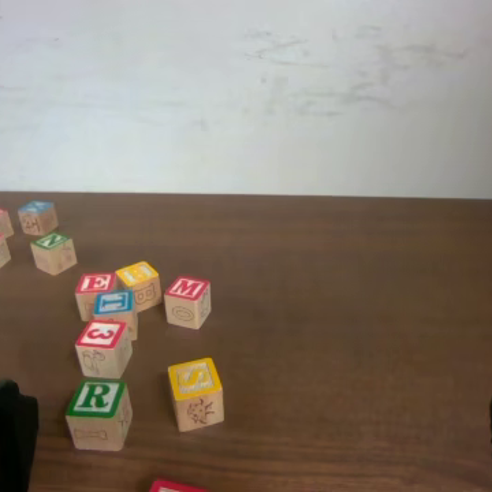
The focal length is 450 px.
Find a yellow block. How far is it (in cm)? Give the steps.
Location: (194, 377)
Edges: (171, 384), (216, 373)
Size in the image = sqrt((216 - 171)^2 + (384 - 373)^2) = 46 px
Physical size ≈ 3.0 cm
Distance from the camera = focal length * physical size / size in the image = 450 * 3.0 / 46 = 29.3 cm
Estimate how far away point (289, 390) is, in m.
0.318
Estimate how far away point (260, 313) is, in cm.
39.5
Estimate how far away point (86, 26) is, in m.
0.534
